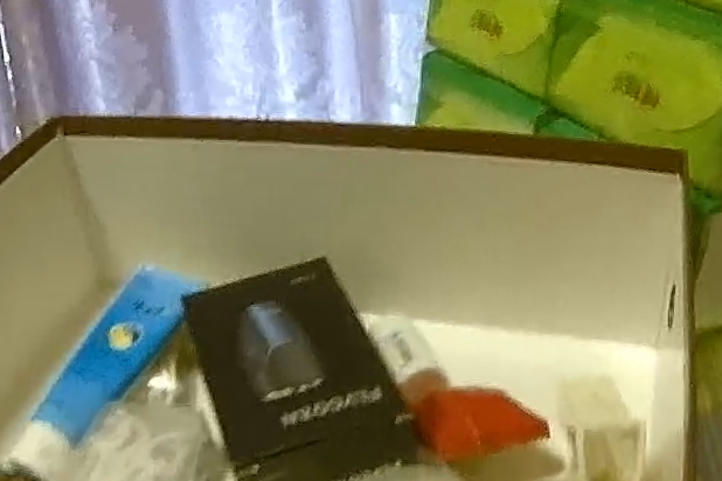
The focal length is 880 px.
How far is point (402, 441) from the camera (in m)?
0.370
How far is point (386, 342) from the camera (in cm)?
44.1
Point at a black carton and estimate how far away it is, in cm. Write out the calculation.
Pixel: (304, 396)
Opposite edges: (217, 414), (383, 361)
Size in pixels = sqrt((383 - 217)^2 + (414 - 361)^2) = 174 px
Physical size ≈ 7.7 cm
Distance from the camera = focal length * physical size / size in pixels = 880 * 7.7 / 174 = 38.9 cm
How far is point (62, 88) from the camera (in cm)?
141.4
